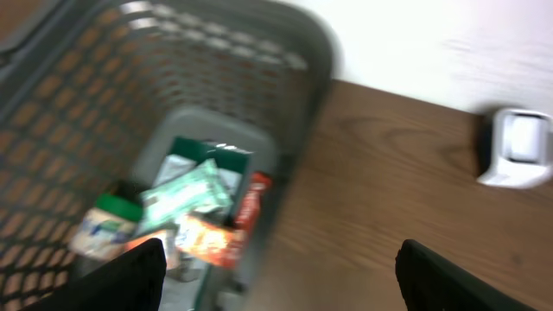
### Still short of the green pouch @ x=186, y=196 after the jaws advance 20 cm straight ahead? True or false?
true

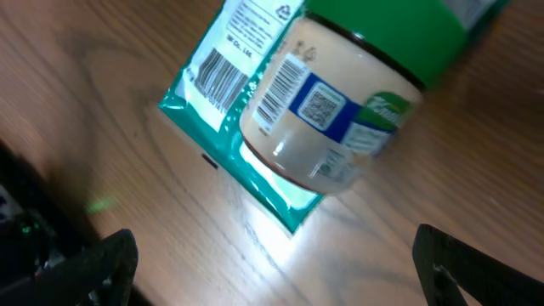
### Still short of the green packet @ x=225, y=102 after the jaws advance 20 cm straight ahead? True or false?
false

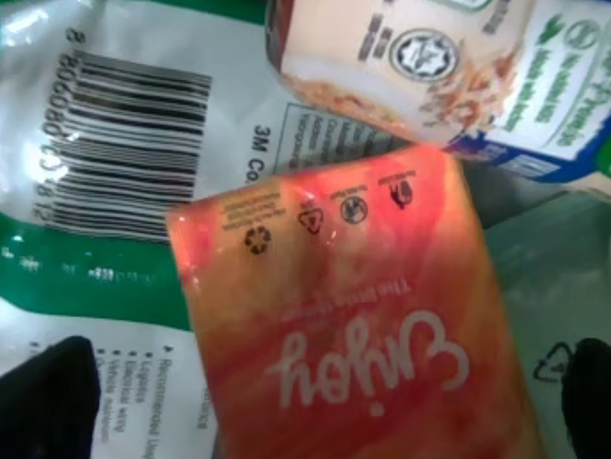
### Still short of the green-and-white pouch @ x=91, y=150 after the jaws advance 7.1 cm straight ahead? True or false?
false

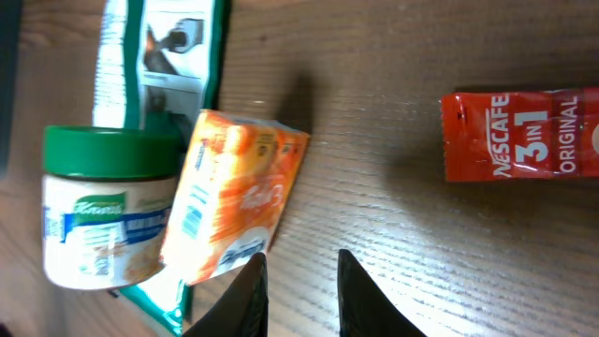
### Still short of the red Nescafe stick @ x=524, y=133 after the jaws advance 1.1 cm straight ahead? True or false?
true

